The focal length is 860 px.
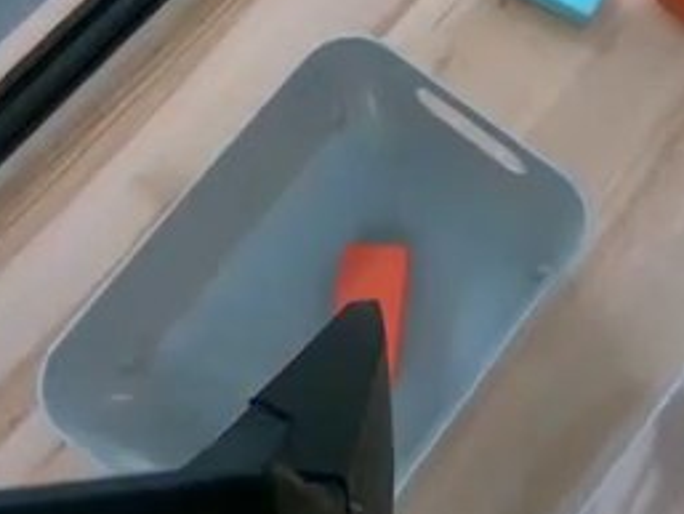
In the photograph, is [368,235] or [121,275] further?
[368,235]

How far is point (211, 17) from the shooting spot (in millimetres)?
455

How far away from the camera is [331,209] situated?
430mm

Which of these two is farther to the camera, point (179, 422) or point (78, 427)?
point (179, 422)

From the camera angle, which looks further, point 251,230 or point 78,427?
point 251,230

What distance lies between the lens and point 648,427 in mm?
390

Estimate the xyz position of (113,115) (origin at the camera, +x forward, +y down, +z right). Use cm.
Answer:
(45.1, -7.0, -10.9)

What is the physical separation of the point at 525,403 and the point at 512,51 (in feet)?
0.586

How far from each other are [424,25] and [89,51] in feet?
0.537

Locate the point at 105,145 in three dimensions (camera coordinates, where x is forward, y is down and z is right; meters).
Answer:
(0.449, -0.055, -0.112)

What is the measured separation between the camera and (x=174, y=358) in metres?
0.426

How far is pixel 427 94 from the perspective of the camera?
373 mm

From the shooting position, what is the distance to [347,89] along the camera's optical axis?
40.6cm

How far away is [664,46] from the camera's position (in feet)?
1.400

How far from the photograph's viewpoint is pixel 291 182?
432 mm

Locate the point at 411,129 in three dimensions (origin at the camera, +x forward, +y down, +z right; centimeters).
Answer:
(41.8, -6.2, 3.4)

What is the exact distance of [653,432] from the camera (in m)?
0.390

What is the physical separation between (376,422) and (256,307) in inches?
13.76

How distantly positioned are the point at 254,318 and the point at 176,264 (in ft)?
0.159

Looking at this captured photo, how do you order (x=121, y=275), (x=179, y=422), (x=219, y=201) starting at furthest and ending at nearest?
1. (x=179, y=422)
2. (x=219, y=201)
3. (x=121, y=275)

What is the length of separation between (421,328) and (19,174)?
20.6cm

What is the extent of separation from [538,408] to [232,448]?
1.132ft

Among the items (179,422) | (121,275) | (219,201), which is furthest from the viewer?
(179,422)
